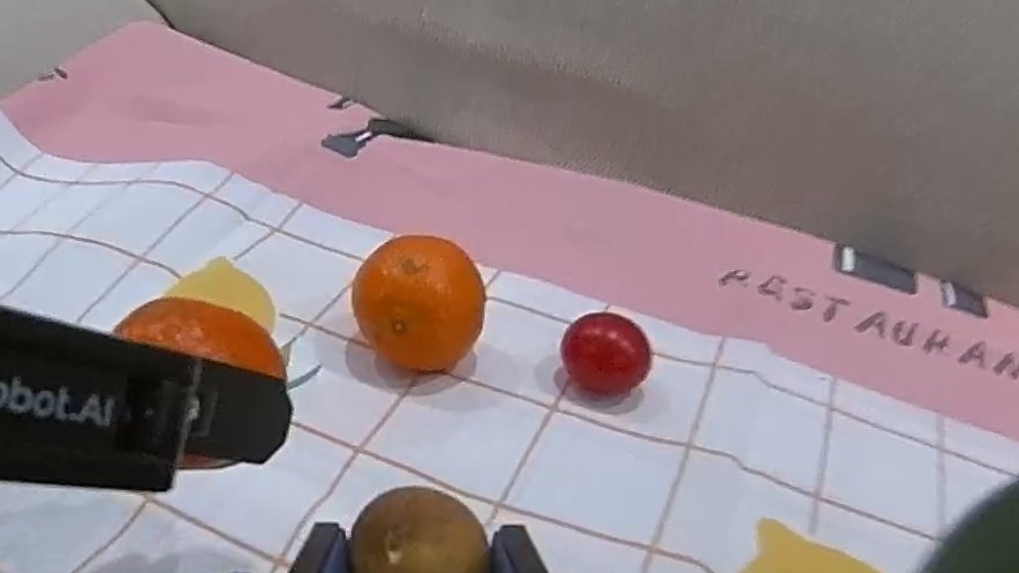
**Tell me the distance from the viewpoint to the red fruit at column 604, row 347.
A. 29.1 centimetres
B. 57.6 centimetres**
A. 29.1 centimetres

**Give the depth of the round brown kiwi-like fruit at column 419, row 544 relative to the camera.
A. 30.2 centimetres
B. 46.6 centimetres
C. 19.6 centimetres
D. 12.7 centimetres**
D. 12.7 centimetres

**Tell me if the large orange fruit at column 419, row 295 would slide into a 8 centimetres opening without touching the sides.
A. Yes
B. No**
A. Yes

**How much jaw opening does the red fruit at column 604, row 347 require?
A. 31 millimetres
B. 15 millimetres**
A. 31 millimetres

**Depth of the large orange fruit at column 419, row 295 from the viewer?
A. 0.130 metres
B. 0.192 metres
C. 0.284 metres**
C. 0.284 metres

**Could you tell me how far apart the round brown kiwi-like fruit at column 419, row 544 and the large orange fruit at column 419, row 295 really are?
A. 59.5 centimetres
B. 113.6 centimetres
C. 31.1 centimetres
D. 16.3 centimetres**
D. 16.3 centimetres

